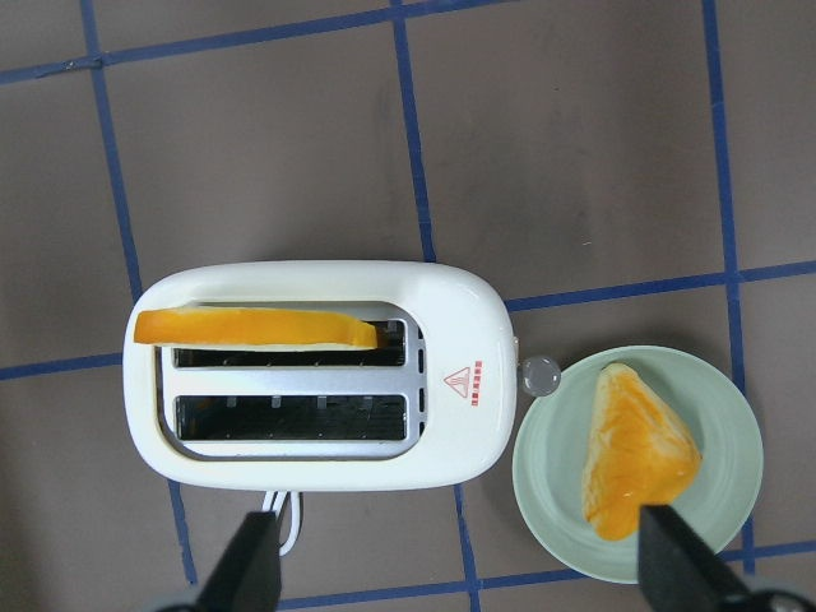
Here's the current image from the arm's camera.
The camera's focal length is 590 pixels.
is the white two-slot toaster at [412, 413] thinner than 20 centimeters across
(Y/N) Y
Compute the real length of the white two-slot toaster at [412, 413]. approx. 21.7 centimeters
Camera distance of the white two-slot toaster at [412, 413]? approx. 32.5 centimeters
